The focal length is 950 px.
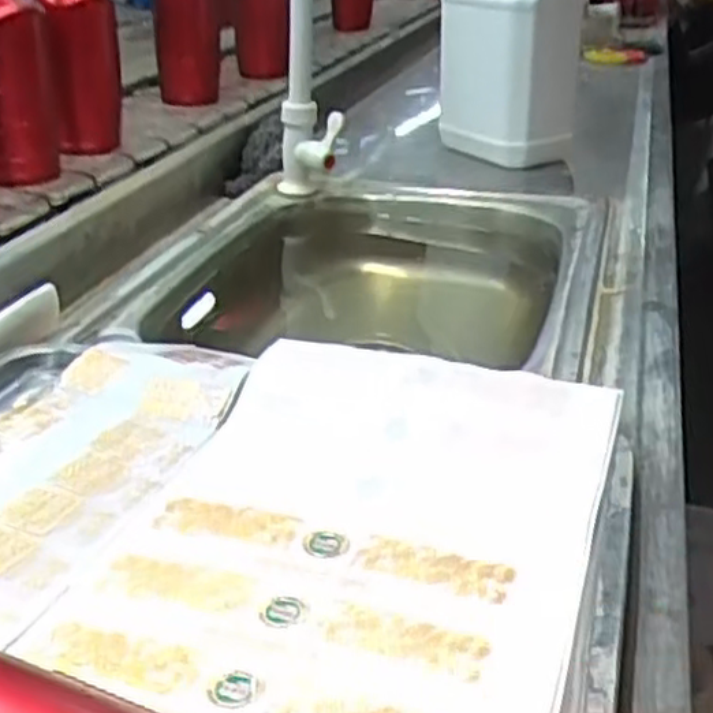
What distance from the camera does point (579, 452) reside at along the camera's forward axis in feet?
1.59

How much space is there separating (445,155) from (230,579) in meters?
0.79

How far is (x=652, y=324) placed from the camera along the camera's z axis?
660mm

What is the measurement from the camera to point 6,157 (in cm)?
91.1

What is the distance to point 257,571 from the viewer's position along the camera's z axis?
427 mm

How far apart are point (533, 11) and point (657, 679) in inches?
33.62

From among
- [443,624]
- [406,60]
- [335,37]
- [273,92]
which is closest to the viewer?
[443,624]

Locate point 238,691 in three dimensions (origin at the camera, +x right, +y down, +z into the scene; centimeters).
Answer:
(-4.5, 12.7, 35.8)

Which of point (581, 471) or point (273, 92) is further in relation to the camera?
point (273, 92)

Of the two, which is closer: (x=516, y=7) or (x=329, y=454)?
(x=329, y=454)

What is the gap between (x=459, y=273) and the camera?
87.5 centimetres

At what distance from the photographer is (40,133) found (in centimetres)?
97.5

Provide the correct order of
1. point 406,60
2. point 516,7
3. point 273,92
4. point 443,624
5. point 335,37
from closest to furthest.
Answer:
point 443,624
point 516,7
point 273,92
point 406,60
point 335,37

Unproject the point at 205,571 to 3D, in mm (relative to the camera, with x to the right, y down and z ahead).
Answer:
(-69, 98, 429)

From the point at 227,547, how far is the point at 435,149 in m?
0.77

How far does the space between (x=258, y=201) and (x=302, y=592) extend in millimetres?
621

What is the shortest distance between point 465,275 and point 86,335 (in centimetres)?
36.3

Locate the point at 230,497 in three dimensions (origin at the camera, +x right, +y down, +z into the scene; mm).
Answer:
(-64, 71, 478)

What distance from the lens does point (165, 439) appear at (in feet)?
1.75

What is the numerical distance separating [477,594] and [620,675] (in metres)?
0.08

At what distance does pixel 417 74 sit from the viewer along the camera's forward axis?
1.89 meters

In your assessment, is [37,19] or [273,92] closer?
[37,19]

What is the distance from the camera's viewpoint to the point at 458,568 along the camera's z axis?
42.6 cm
